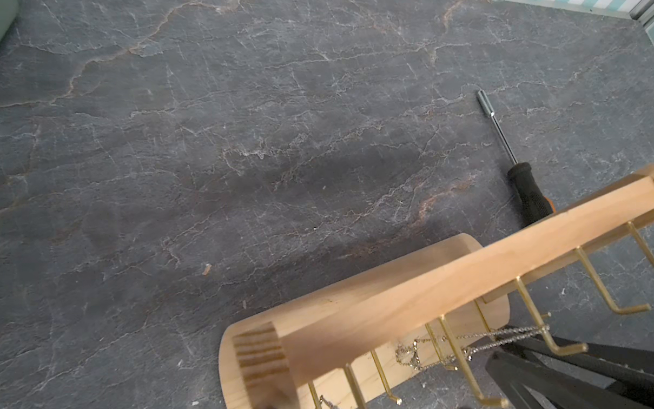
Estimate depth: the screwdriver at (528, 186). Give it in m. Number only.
0.368
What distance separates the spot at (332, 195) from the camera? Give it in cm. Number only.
34.1
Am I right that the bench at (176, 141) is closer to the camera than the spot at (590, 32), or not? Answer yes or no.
yes
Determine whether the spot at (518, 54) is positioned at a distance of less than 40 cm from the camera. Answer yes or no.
no
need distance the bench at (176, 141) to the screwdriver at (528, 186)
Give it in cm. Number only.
34.5
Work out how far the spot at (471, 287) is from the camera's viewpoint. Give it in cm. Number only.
13.2
